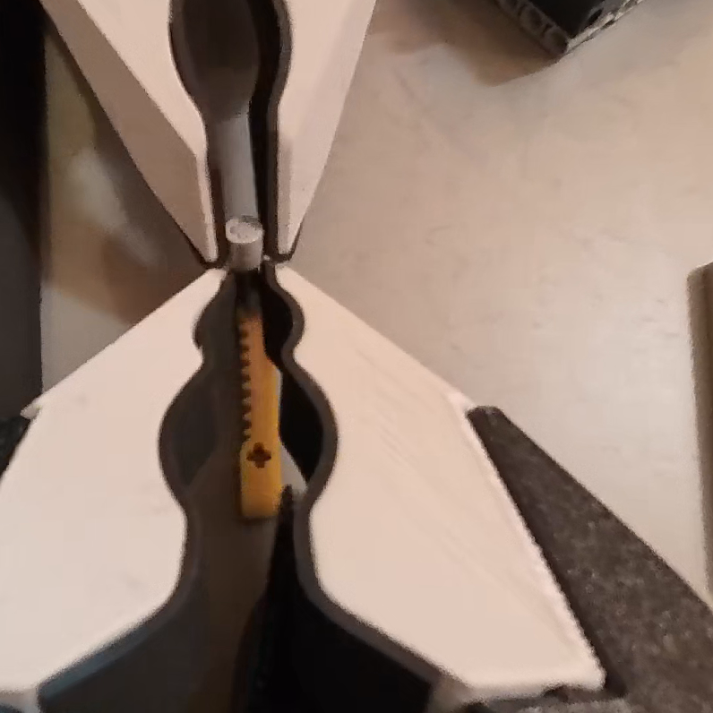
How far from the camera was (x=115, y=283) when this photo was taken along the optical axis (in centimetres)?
15.8

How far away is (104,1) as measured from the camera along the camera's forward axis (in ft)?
0.35

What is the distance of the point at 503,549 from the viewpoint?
7.9 cm

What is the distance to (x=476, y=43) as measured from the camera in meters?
0.19

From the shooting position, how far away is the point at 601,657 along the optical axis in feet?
0.23

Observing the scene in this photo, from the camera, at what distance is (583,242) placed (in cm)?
17.3
